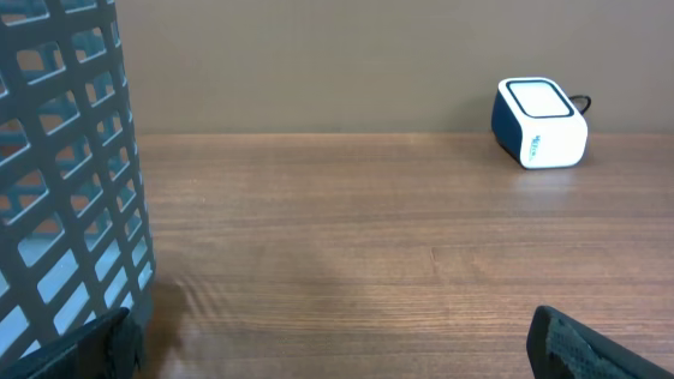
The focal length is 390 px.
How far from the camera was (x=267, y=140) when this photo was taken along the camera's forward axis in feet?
1.989

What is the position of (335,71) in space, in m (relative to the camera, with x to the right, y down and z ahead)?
(-0.002, -0.181, 0.596)

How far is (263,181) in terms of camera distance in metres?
0.501

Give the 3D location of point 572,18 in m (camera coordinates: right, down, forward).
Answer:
(0.336, -0.245, 0.553)

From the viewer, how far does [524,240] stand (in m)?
0.393

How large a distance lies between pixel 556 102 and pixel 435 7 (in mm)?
212

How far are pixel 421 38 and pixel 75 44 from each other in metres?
0.479

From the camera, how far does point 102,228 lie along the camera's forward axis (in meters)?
0.221

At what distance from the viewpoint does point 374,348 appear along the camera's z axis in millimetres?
288

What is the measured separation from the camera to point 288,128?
644 millimetres

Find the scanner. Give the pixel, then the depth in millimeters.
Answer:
(540, 122), 497 millimeters

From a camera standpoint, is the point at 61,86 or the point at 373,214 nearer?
the point at 61,86

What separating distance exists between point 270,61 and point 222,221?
28.2cm

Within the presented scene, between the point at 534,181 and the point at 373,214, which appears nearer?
the point at 373,214

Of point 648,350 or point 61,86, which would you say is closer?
point 61,86

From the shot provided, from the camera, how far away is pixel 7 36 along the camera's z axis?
14.4 centimetres

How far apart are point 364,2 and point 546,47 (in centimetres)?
27.7

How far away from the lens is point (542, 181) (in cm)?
49.2
